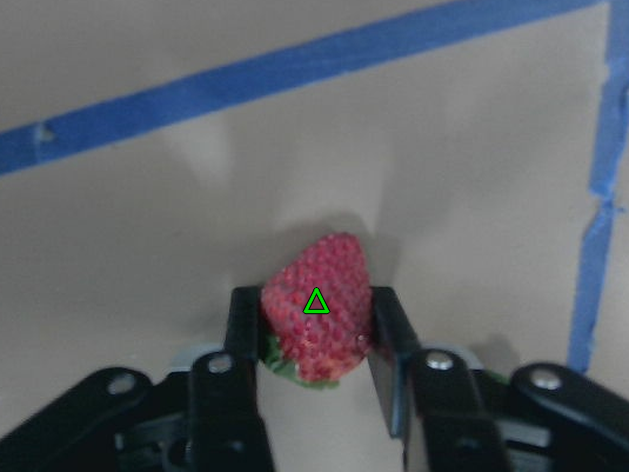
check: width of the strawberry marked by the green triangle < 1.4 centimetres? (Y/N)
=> N.
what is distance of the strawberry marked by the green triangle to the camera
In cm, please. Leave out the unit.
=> 13.5
